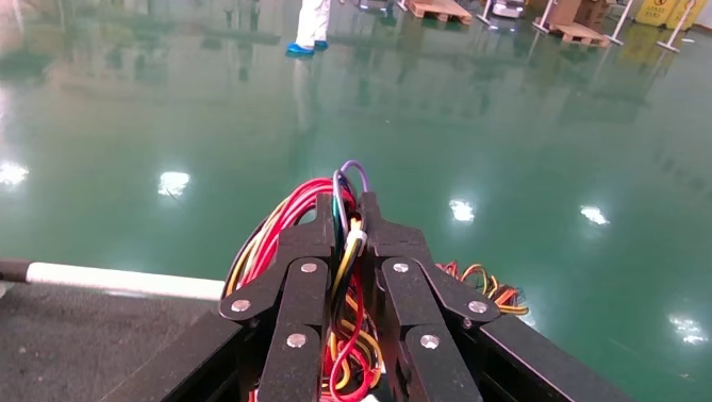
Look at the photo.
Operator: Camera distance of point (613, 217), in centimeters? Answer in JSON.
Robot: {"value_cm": 273.6}
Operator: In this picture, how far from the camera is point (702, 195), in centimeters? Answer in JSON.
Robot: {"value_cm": 311.3}
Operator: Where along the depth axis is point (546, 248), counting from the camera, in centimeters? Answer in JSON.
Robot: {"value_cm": 241.5}
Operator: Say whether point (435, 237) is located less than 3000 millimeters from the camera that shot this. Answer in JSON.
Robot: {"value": true}
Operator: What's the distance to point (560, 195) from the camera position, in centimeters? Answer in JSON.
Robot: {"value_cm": 283.8}
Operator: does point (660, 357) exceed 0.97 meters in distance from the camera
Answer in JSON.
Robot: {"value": true}
